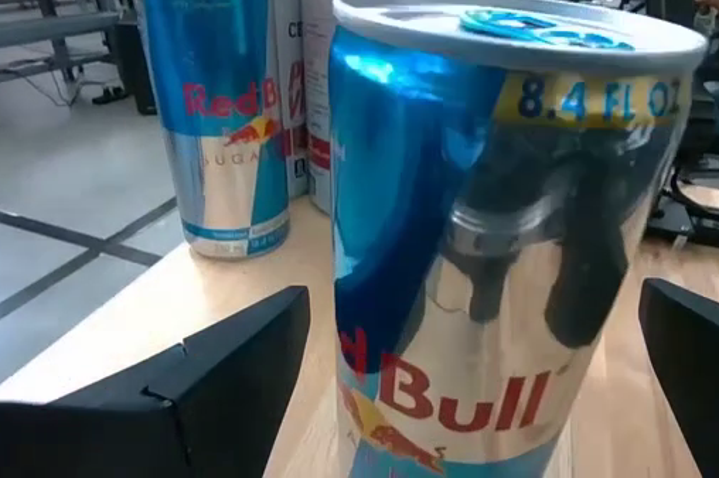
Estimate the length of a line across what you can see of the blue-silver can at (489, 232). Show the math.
True span ≈ 4.7 cm
Edge pixels: (333, 232), (641, 232)
Span in pixels = 641 − 333 = 308 px
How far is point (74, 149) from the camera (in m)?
2.46
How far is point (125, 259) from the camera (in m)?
1.73
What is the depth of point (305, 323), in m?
0.11
